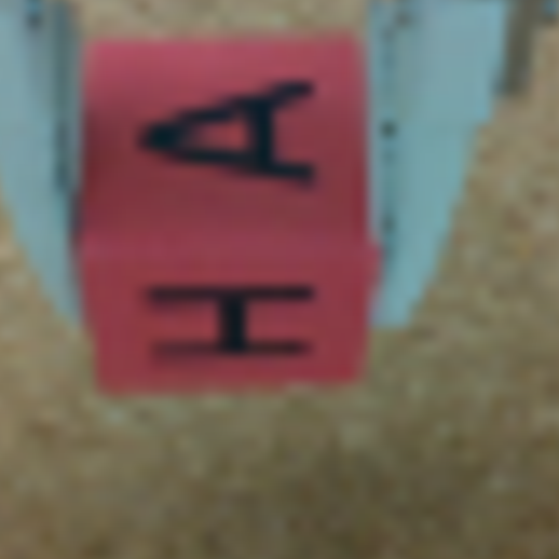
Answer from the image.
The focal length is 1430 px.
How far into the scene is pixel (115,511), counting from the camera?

271 mm

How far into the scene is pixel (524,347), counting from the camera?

293 mm

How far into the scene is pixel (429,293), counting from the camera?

299 mm

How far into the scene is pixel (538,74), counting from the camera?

330 mm

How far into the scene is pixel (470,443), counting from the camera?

281 mm

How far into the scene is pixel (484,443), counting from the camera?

281 mm

